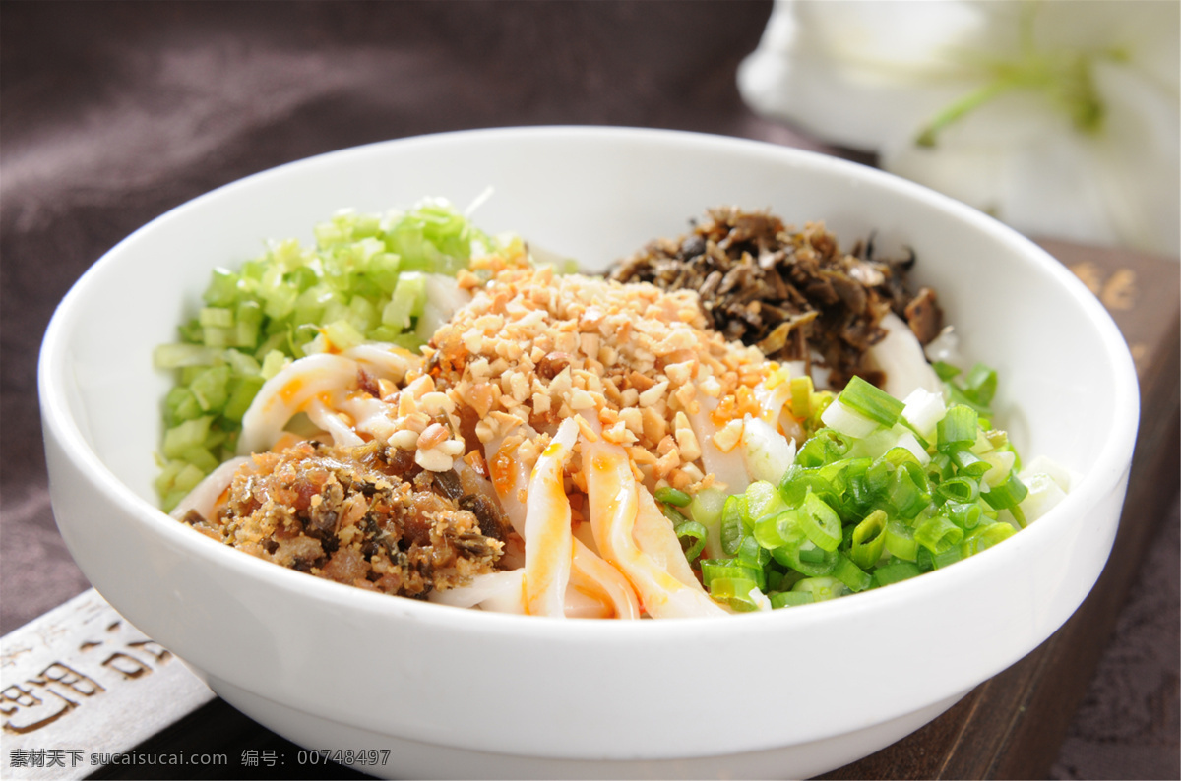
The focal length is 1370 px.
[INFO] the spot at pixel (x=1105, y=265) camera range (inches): 12.8
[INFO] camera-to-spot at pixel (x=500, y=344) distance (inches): 8.7
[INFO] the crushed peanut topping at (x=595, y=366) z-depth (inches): 8.9
